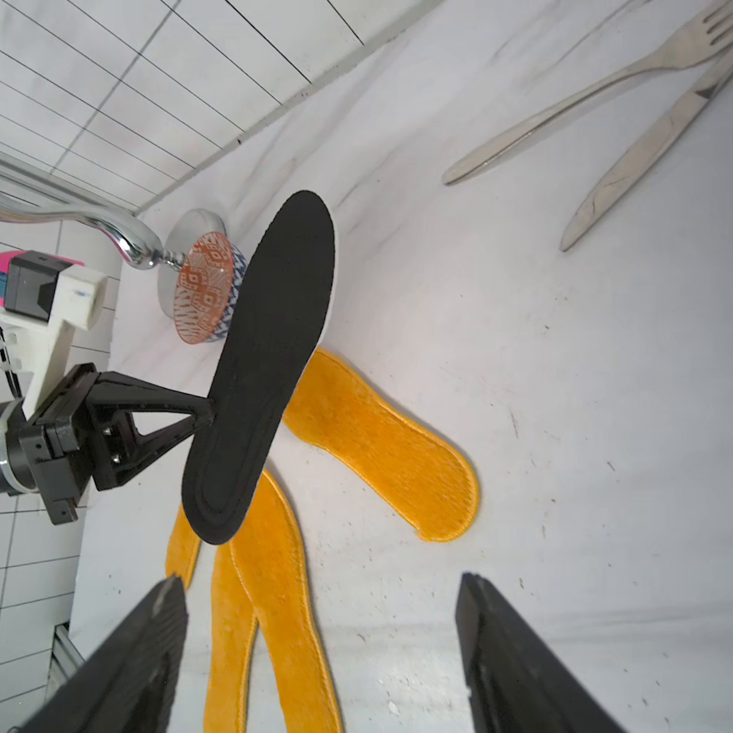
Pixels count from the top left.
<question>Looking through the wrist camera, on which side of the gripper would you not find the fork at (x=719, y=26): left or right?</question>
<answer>left</answer>
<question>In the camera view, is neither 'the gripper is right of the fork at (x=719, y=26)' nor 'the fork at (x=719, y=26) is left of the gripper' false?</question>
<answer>no</answer>
